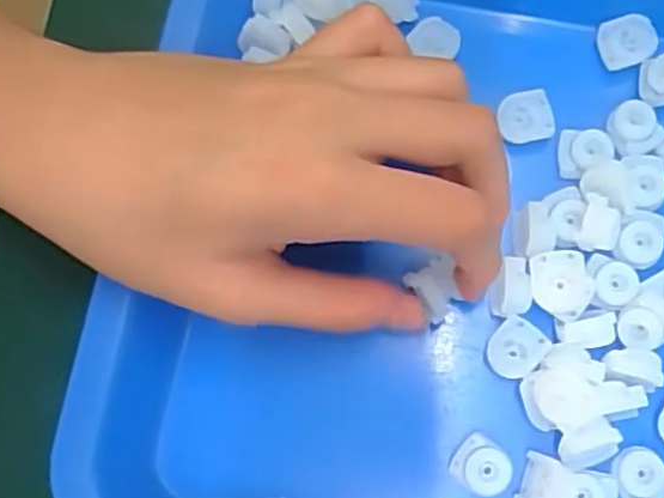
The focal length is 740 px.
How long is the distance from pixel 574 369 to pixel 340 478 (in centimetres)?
8.1

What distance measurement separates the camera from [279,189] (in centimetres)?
18.4

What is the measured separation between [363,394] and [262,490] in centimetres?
4.3

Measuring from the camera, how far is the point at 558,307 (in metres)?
0.23

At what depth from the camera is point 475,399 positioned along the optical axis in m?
0.23

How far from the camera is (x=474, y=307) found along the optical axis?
0.24 m

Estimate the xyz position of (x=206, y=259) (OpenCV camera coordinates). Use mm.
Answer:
(-32, 3, 200)

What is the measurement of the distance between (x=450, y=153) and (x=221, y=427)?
0.369 ft

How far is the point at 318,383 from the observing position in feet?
0.79

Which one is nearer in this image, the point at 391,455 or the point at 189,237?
the point at 189,237

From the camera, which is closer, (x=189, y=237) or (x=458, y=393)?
(x=189, y=237)

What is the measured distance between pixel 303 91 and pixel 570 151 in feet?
0.32

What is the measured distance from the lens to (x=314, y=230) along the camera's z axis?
0.19 m

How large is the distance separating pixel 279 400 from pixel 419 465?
0.05 meters

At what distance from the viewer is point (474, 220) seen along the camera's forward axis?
7.59 inches

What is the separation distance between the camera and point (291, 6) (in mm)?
248

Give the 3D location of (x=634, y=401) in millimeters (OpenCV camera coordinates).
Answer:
(92, 46, 215)

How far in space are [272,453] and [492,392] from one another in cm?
7.3

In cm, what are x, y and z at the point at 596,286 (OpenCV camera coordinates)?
(8.5, 1.2, 22.8)

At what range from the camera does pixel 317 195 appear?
183 mm
